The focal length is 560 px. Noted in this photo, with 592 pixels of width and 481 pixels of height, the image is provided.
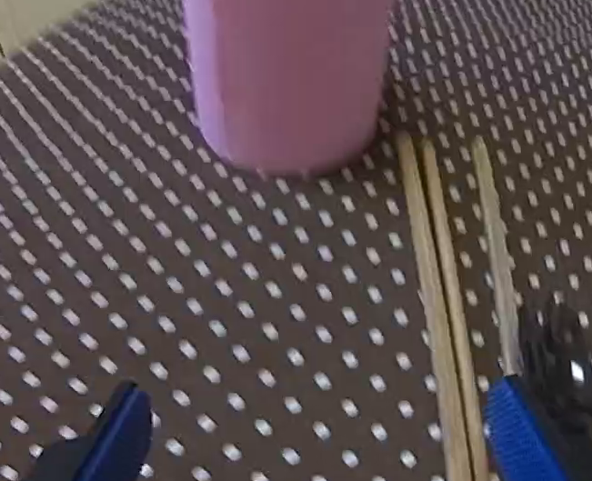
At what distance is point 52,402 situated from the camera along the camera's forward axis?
0.175m

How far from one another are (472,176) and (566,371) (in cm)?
9.8

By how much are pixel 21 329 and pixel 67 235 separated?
4.5 cm

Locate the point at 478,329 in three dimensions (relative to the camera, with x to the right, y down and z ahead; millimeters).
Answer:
(65, 32, 190)

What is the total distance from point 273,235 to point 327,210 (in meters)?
0.025

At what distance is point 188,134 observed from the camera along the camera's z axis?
0.253m

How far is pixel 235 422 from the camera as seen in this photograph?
17.1 centimetres

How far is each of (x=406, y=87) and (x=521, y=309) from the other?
0.443 feet

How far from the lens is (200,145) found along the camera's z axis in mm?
248

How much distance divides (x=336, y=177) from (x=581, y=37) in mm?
223

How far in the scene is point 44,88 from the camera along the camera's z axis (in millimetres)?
279

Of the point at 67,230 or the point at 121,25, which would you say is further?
the point at 121,25

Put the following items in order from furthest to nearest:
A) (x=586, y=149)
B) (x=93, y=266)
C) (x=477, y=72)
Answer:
1. (x=477, y=72)
2. (x=586, y=149)
3. (x=93, y=266)

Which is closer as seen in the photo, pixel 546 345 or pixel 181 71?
pixel 546 345

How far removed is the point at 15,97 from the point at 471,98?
9.67 inches

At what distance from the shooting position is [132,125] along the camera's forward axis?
25.7 centimetres

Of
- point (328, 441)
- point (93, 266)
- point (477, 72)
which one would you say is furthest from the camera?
point (477, 72)

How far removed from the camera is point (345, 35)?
0.183 meters

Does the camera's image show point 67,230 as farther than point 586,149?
No

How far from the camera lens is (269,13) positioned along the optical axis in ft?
0.590

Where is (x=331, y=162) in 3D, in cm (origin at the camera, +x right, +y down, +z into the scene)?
(1.5, -3.3, 23.5)

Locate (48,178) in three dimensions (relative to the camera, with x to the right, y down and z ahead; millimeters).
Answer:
(-113, -28, 237)

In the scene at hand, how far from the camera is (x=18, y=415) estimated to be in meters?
0.169
